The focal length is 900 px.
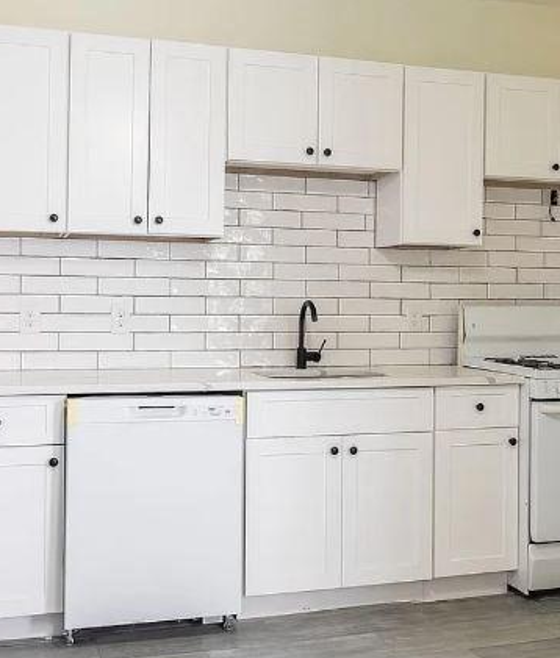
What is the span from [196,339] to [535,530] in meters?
1.65

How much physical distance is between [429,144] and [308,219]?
2.06ft

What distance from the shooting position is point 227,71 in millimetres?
3637

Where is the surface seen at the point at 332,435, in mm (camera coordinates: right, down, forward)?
(204, 413, 3470)

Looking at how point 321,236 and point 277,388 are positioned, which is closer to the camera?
point 277,388

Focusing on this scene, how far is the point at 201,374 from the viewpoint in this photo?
3.67 metres

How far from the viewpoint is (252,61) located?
3673 millimetres

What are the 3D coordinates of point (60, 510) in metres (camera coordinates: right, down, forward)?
(-0.79, 0.65, 3.22)

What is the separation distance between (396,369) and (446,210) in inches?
29.7

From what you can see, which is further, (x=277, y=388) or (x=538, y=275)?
(x=538, y=275)

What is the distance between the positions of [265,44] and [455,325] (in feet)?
5.20

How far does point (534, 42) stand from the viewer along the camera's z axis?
14.7 ft

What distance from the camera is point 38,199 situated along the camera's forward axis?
135 inches

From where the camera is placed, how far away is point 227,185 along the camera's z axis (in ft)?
13.0

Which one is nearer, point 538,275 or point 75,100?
point 75,100

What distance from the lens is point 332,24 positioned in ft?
13.6

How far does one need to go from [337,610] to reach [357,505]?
0.43 m

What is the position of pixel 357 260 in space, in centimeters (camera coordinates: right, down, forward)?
(36, -32, 416)

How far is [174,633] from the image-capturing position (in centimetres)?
329

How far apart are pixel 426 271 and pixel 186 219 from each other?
1273mm

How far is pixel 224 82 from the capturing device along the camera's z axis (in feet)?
11.9
